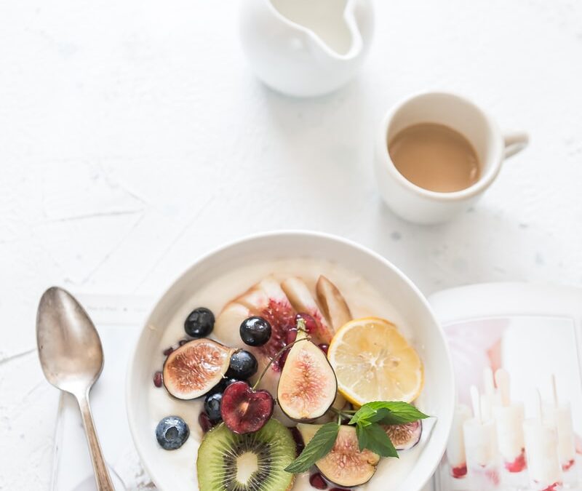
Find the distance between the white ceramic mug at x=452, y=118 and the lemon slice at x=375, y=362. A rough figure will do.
Approx. 166 millimeters

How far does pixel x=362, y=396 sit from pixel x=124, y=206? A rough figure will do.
Approx. 201 millimeters

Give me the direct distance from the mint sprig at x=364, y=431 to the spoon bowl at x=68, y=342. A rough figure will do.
Approx. 185 millimeters

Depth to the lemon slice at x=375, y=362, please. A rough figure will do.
Approx. 558 millimeters

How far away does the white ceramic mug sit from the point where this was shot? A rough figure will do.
Approx. 626 millimeters

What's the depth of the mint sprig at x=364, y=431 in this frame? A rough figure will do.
Approx. 529 millimeters

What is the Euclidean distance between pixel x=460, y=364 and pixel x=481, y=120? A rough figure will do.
Approx. 147 millimeters

